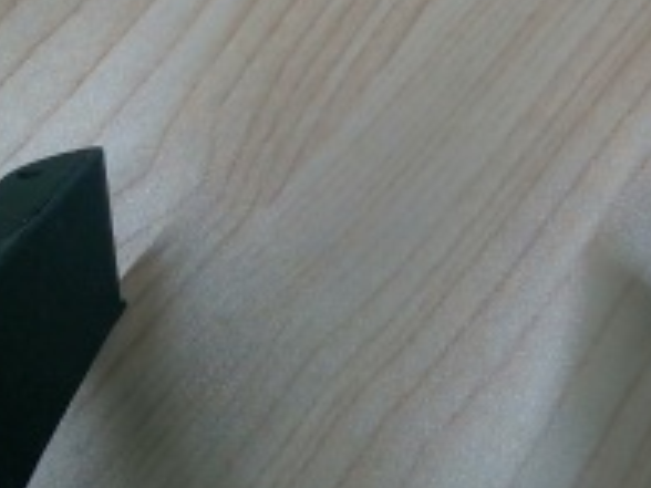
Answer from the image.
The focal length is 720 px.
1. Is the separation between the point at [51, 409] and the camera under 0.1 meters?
yes
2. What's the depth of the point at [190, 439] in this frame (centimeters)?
9.7 centimeters
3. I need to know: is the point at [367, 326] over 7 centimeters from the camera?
yes
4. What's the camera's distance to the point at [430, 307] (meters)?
0.103 meters
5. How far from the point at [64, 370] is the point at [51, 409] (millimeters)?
4 millimeters
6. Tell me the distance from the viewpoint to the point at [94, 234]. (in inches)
3.3 inches
